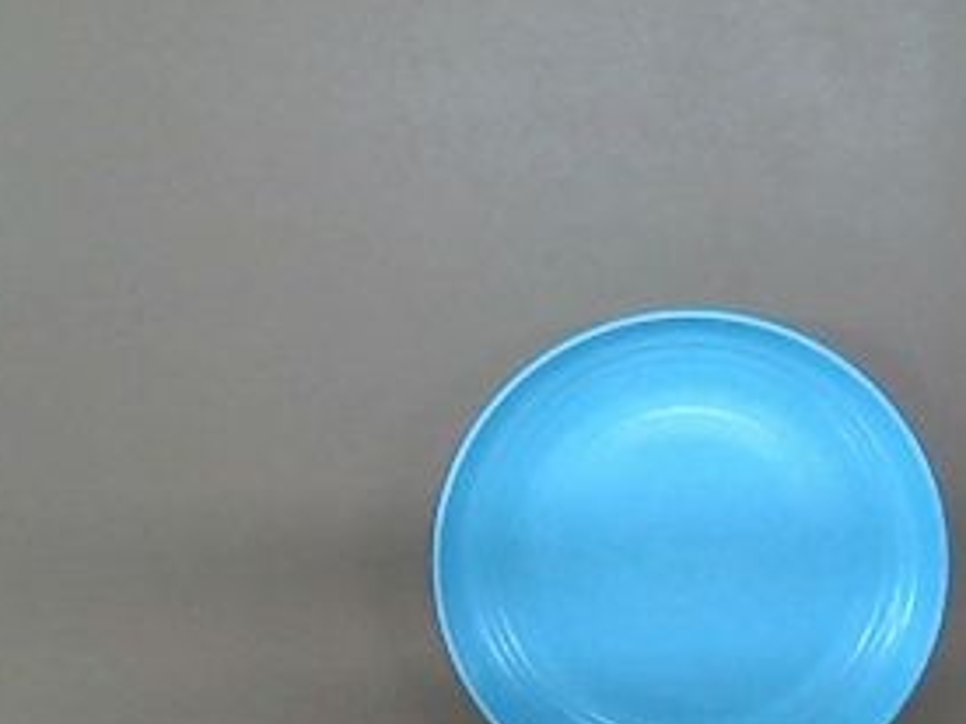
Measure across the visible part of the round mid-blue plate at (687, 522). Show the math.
Physical size ≈ 19.4 cm
Opposite edges: (435, 563), (946, 563)
Size in the image = 946 − 435 = 511 px
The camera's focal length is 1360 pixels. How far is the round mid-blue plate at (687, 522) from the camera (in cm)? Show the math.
Distance = focal length × physical size ÷ size in the image = 1360 × 19.4 ÷ 511 = 51.6 cm
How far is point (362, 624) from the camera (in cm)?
55.1
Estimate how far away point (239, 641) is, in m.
0.553
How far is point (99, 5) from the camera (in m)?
0.532
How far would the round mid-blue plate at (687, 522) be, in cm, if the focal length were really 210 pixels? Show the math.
Distance = focal length × physical size ÷ size in the image = 210 × 19.4 ÷ 511 = 8.0 cm
